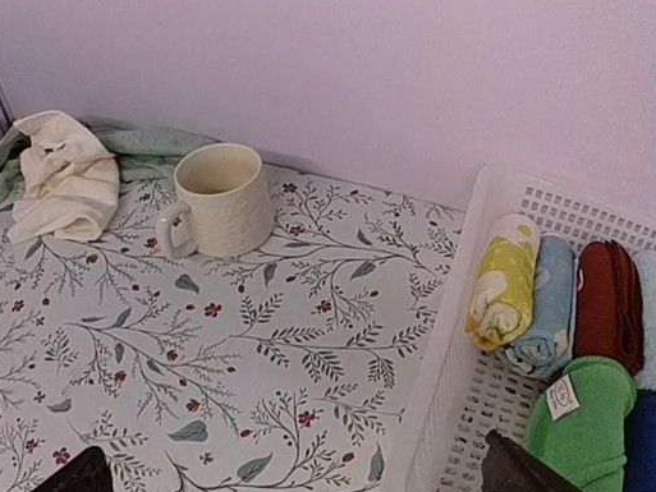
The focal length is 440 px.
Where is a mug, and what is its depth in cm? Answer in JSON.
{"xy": [229, 205], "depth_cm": 41.0}
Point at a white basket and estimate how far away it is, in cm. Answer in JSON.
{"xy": [464, 396], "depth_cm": 33.0}
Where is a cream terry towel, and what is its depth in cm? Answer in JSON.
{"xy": [69, 173], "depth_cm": 53.4}
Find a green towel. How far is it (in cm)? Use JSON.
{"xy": [581, 445], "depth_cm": 23.0}
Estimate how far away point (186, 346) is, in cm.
38.7
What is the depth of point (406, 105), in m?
0.429
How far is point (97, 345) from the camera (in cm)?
39.0
